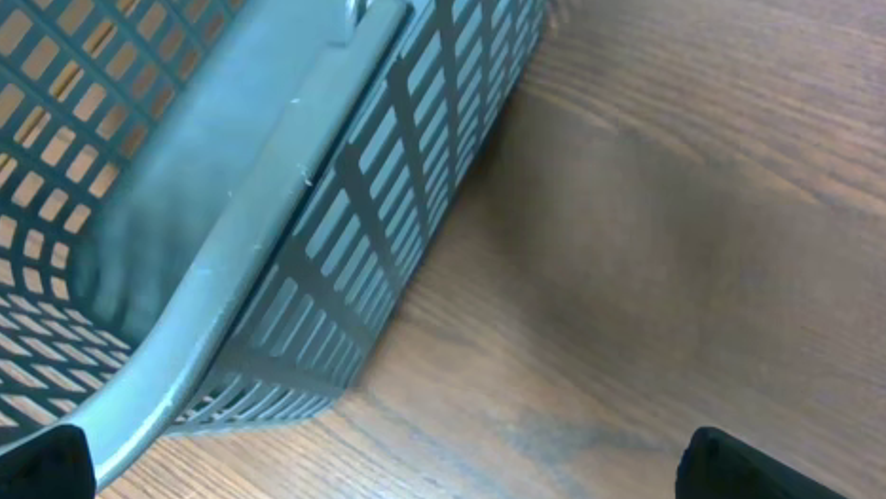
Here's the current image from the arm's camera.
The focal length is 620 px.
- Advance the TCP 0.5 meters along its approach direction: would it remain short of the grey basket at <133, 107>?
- No
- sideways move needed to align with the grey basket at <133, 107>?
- Left: 7.0 inches
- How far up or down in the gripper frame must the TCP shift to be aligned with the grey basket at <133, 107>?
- Down: 1.4 inches
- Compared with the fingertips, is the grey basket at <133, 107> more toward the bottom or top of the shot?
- Top
